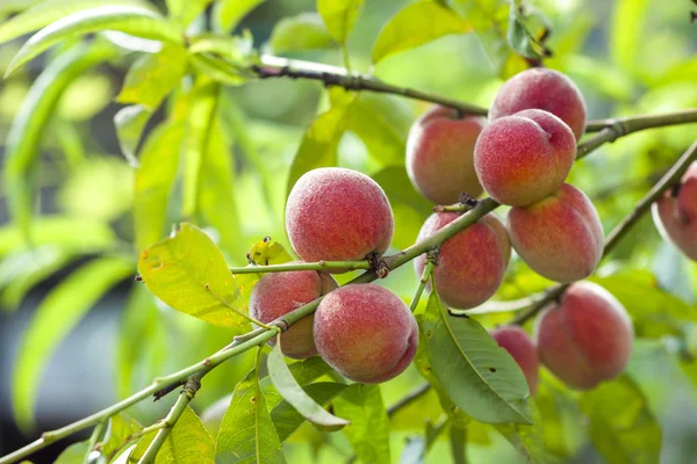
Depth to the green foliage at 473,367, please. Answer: around 63.2 cm
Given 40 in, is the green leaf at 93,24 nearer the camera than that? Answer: yes
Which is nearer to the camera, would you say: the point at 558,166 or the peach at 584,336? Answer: the point at 558,166
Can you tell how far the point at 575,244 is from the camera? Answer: around 65.3 cm
